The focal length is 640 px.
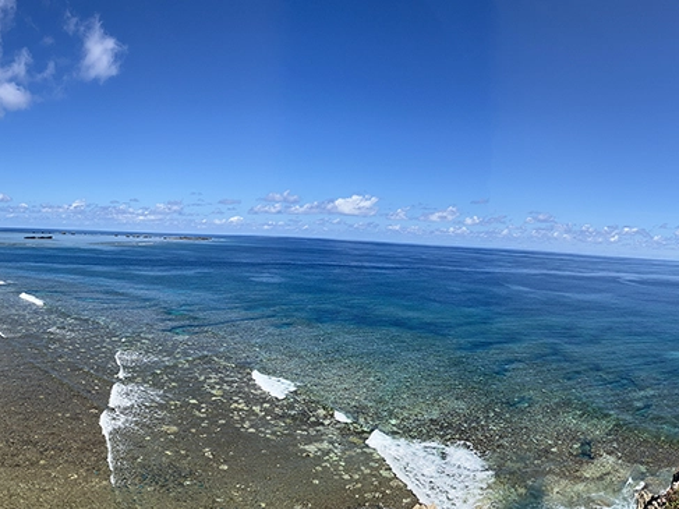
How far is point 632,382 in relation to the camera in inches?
1413

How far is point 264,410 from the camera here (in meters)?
22.5

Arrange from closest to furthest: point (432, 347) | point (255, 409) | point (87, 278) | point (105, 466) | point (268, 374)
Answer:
point (105, 466)
point (255, 409)
point (268, 374)
point (432, 347)
point (87, 278)

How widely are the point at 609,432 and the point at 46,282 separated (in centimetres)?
4811

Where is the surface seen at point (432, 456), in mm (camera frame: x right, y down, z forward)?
(2332, 5886, 20638)

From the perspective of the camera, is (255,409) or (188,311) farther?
(188,311)

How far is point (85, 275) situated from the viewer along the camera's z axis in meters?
68.7

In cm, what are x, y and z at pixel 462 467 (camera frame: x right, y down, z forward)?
(303, 600, 2022)

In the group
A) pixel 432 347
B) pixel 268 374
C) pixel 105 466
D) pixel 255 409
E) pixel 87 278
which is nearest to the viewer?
pixel 105 466

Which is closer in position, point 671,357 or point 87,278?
point 671,357

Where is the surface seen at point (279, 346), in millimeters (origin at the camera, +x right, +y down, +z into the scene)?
(-3401, 4844, 34639)

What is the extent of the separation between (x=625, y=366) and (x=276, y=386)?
2198cm

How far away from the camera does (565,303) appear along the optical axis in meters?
78.7

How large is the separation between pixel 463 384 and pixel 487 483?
11300mm

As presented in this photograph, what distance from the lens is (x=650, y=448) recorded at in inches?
999

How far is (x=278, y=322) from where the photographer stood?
142 ft

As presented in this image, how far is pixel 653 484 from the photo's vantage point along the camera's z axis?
71.2 ft

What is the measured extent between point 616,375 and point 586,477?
1716cm

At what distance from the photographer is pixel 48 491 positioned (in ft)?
45.9

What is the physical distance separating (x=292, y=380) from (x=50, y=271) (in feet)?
180

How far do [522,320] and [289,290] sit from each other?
21.2 metres

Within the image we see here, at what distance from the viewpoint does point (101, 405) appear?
20.6m
